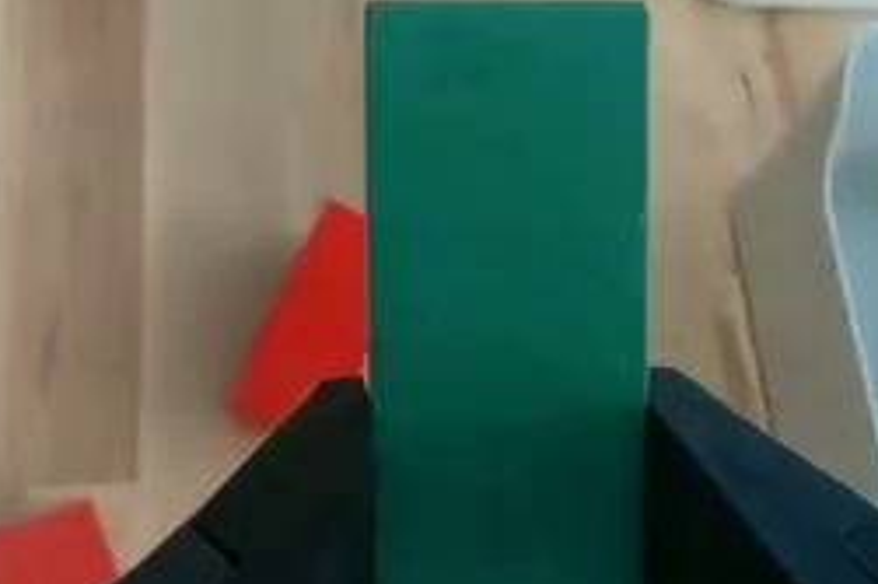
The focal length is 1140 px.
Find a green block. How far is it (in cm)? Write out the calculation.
Location: (508, 92)
Edge pixels: (376, 412), (645, 412)
Size in pixels = 645 − 376 = 269 px
Actual size ≈ 2.3 cm
Depth = focal length × actual size ÷ size in pixels = 1140 × 2.3 ÷ 269 = 9.7 cm
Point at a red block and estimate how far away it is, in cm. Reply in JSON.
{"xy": [40, 557], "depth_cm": 27.6}
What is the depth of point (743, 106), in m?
0.408
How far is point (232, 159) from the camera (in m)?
0.351
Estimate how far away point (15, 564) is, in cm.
27.4
